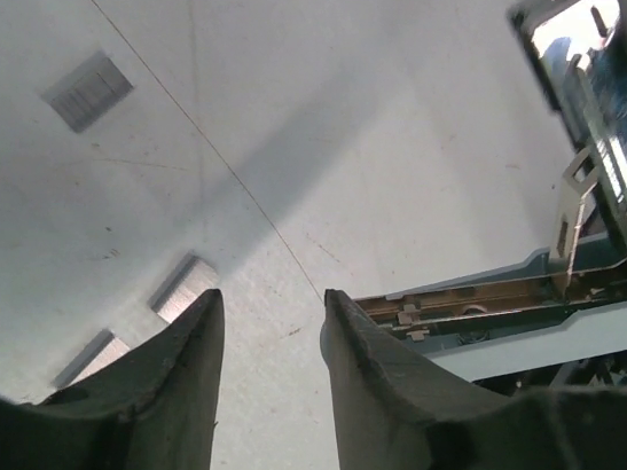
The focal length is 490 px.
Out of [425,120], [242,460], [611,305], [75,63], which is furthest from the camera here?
[425,120]

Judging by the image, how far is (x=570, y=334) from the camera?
0.132 metres

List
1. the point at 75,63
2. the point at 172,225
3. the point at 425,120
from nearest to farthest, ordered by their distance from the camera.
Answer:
1. the point at 75,63
2. the point at 172,225
3. the point at 425,120

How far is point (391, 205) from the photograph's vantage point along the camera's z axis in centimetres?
24.4

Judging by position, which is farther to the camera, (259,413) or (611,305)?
(259,413)

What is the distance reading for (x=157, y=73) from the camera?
17.3 cm

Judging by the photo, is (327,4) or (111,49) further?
(327,4)

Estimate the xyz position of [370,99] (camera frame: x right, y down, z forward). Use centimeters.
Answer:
(2.6, -6.3, 23.0)

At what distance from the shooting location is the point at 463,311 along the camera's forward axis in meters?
0.138

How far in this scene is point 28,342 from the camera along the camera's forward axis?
15.6cm

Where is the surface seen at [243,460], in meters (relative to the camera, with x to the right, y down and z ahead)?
(-0.030, 0.097, 0.208)

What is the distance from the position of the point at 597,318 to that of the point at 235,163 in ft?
0.431

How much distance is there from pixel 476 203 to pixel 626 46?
0.188 m

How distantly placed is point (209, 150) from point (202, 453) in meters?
0.116

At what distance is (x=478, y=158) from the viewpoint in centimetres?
27.7

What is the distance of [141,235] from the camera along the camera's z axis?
0.573 feet

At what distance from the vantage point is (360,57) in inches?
8.85

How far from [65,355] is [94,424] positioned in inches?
5.41

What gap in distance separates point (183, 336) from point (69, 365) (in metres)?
0.089

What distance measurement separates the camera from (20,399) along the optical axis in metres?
0.156

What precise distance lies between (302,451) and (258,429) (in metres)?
0.028

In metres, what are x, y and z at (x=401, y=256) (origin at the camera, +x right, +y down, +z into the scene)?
(0.044, 0.011, 0.251)

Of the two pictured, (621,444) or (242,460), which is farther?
(242,460)
